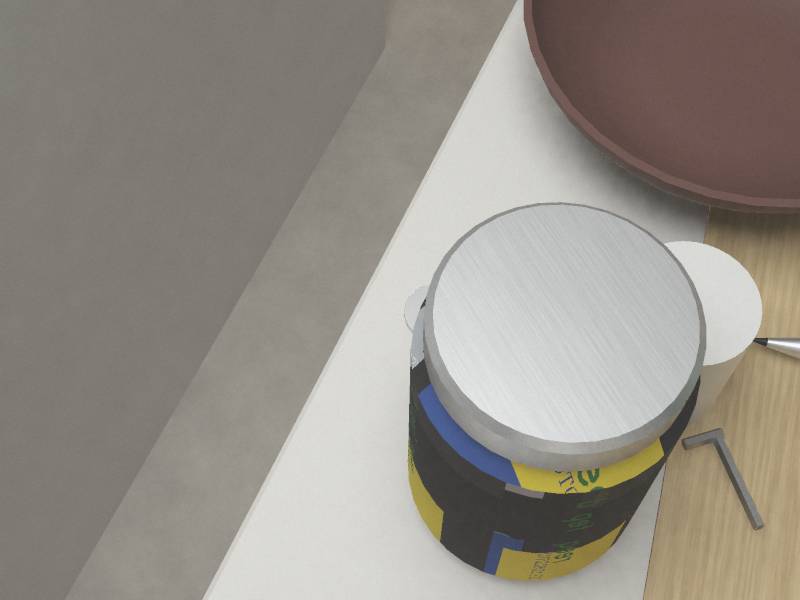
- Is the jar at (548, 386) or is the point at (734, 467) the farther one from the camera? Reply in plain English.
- As for the jar at (548, 386) and the point at (734, 467), the farther away is the point at (734, 467).
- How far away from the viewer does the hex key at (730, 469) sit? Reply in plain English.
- Relative to the camera, the hex key at (730, 469) sits at a depth of 35.3cm.
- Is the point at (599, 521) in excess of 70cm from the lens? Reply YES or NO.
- NO
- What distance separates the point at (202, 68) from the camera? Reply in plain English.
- The point at (202, 68) lies at roughly 106.0cm from the camera.
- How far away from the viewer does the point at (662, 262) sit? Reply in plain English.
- The picture puts the point at (662, 262) at a depth of 27.2cm.
